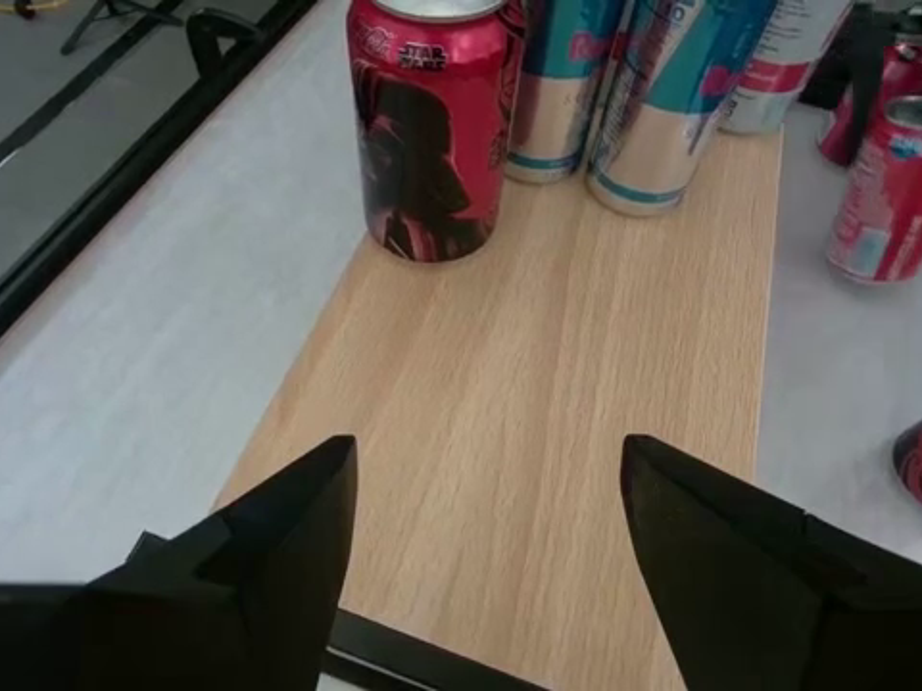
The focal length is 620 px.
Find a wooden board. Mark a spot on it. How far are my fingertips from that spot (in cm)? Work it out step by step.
Where the fingertips would meet: pixel (486, 460), depth ≈ 11.0 cm
Wooden board: pixel (492, 361), depth ≈ 27.0 cm
Ahead = object depth - fingertip depth = 27.0 - 11.0 = 16.0 cm
Right of the fingertips ≈ 1.8 cm
Down from the fingertips ≈ -1.5 cm
Total distance = √(ahead² + right² + down²) = √(16.0² + 1.8² + (-1.5)²) = 16.2 cm
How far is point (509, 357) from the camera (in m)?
0.271
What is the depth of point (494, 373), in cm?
26.7
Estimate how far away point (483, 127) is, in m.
0.234
